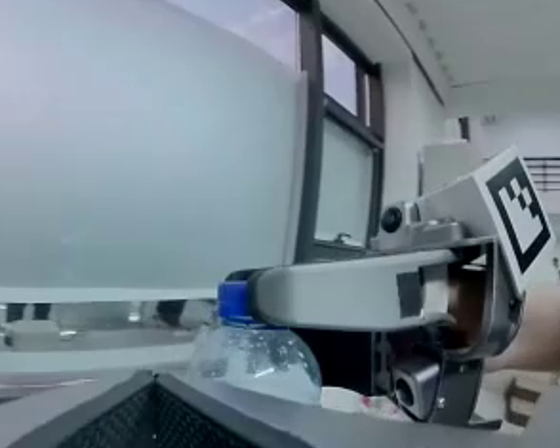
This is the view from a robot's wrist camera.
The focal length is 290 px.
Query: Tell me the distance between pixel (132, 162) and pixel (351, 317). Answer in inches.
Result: 38.7 in
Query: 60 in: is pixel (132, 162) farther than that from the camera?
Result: no
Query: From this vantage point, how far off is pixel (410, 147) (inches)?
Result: 91.7 in
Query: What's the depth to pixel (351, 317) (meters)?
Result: 0.124 m
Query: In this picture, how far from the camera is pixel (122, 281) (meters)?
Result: 0.894 m
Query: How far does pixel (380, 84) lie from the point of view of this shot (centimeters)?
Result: 241.2 cm
